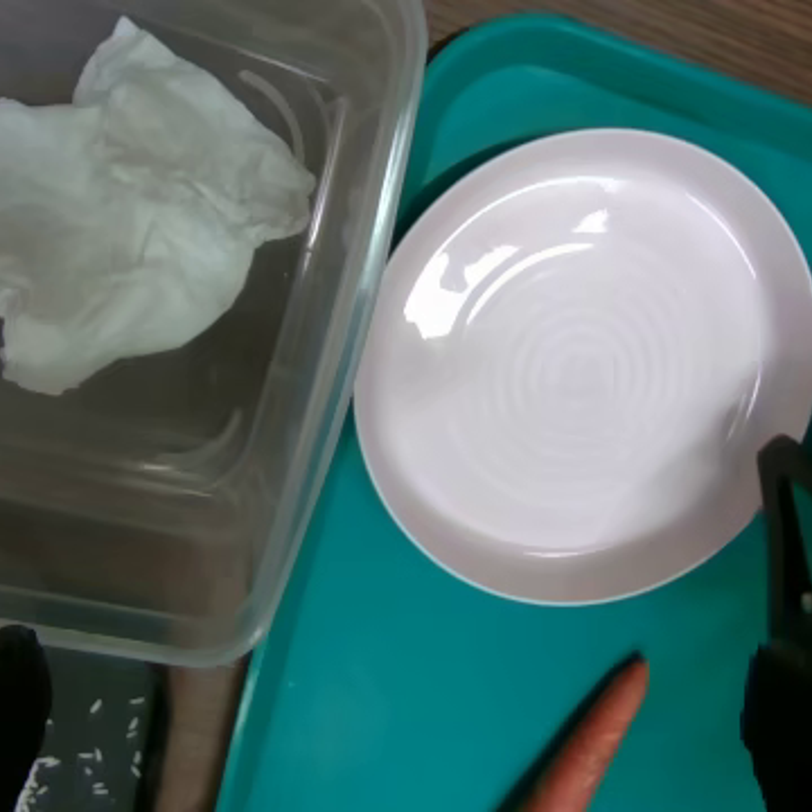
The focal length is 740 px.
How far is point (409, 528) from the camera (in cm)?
28.7
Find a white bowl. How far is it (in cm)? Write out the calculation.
Location: (589, 371)
Edge pixels: (531, 600), (651, 133)
Span in the image = sqrt((651 - 531)^2 + (600 - 133)^2) = 482 px
True span ≈ 18.6 cm
Depth = focal length * true span / span in the image = 740 * 18.6 / 482 = 28.6 cm
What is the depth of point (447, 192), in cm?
25.8
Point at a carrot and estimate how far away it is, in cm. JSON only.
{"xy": [580, 745], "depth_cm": 32.9}
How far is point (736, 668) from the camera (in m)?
0.348
